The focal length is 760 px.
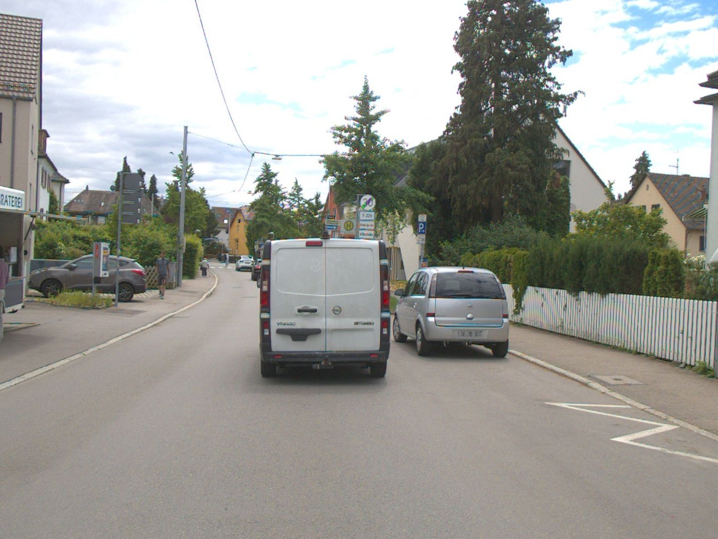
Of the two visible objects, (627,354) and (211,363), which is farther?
(627,354)

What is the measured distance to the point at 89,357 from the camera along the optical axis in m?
13.2

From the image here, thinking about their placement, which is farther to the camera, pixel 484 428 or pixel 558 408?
pixel 558 408

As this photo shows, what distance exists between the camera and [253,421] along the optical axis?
25.5 feet

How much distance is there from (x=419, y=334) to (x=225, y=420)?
7171 mm

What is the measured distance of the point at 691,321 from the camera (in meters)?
12.7

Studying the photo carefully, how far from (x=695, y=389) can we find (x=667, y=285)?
12.8ft

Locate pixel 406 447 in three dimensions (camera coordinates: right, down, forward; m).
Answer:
(0.43, 1.50, 6.77)

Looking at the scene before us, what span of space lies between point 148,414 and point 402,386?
11.7 feet

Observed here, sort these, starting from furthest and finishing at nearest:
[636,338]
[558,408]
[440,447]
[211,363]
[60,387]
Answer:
[636,338] → [211,363] → [60,387] → [558,408] → [440,447]

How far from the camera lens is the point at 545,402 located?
9304 mm

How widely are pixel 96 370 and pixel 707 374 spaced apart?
9.38 metres

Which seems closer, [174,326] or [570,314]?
[570,314]

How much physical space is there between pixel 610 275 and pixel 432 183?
63.3 ft

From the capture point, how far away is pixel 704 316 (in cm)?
1230

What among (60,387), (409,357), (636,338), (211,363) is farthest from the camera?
(636,338)

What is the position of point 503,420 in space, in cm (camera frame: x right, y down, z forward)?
(153, 153, 809)

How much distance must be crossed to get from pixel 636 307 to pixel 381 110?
1672cm

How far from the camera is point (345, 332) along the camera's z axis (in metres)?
10.1

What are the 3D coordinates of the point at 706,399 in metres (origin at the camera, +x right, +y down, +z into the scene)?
(4.37, 1.55, 9.69)

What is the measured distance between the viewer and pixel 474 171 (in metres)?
32.2

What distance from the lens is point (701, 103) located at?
22.7 meters

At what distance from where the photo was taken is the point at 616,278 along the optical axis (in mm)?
15521
